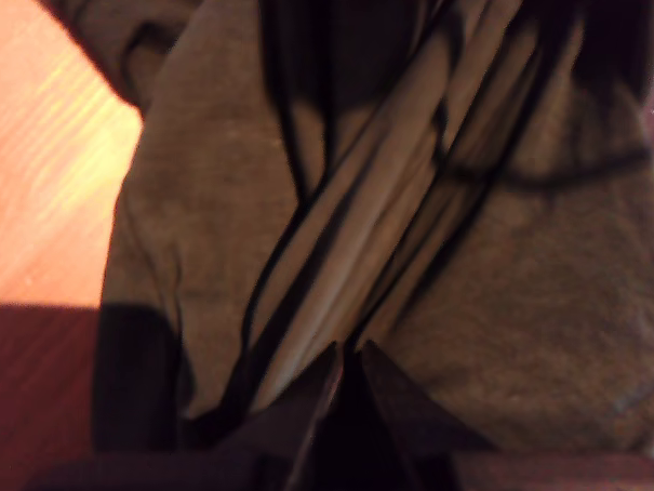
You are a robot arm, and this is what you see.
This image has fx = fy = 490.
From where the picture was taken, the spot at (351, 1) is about 4.7 inches away.
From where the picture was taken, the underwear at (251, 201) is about 4.8 inches away.
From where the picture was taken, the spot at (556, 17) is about 5.5 inches away.
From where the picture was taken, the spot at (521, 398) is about 5.1 inches away.
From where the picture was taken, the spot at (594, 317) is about 5.3 inches away.
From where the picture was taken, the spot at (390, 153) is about 4.9 inches away.
